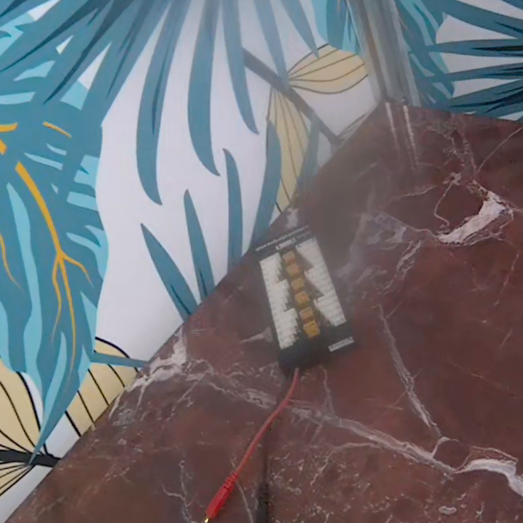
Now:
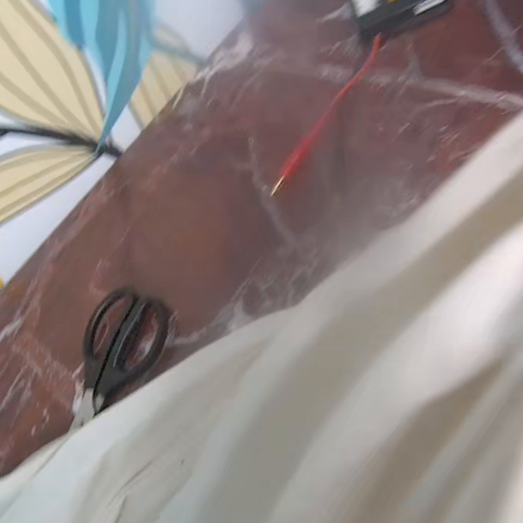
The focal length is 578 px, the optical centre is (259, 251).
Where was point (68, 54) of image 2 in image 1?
[8, 380]
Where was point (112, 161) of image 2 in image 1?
[46, 473]
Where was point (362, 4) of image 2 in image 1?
[283, 337]
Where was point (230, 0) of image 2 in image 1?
[168, 309]
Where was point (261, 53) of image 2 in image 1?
[194, 368]
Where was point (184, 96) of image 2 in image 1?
[121, 405]
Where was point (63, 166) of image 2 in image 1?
out of view
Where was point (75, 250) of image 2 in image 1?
out of view
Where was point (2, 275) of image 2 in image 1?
out of view
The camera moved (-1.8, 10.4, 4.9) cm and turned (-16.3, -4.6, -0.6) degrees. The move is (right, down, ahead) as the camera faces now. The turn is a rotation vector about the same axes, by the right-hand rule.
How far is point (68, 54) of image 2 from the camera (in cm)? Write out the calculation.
Same point in image 1: (8, 380)
Lens distortion: small, but non-square pixels can throw off triangulation
Depth ≈ 46.0 cm
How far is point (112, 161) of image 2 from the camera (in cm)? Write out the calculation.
Same point in image 1: (46, 473)
Lens distortion: small, but non-square pixels can throw off triangulation
Depth ≈ 52.1 cm
